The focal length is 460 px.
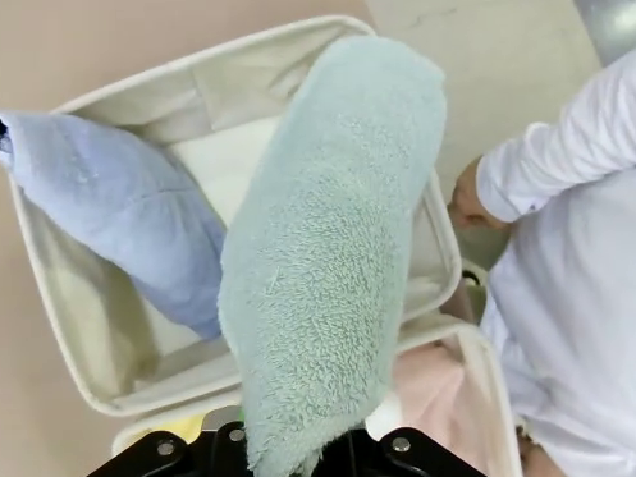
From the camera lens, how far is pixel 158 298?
1.177 feet

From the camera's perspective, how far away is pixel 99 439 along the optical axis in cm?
41.3

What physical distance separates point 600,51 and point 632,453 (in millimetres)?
1567

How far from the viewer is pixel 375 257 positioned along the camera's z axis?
11.3 centimetres

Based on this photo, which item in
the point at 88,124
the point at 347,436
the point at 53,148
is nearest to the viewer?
the point at 347,436

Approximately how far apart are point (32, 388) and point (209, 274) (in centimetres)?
25.4

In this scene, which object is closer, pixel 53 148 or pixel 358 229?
pixel 358 229

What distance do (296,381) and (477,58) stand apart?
146.6 centimetres

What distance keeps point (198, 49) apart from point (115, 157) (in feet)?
0.604

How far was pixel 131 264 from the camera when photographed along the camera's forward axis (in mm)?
318

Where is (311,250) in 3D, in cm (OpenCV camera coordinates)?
(-0.1, 0.3, 11.0)

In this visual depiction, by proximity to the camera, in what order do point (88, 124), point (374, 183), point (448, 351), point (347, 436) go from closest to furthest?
1. point (347, 436)
2. point (374, 183)
3. point (88, 124)
4. point (448, 351)

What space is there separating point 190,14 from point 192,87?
0.464ft

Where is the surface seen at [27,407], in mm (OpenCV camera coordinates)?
(-311, 183, 409)

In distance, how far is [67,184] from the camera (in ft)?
0.821

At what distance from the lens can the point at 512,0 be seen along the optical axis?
1.340m

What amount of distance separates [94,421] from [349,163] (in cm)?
43.0

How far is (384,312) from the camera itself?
0.110 m

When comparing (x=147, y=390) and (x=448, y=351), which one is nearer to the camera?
(x=147, y=390)

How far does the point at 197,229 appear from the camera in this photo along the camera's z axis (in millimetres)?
360

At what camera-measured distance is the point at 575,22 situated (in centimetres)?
136.0

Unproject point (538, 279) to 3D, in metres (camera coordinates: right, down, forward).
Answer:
(0.219, 0.040, 0.426)

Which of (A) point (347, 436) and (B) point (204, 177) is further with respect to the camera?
(B) point (204, 177)
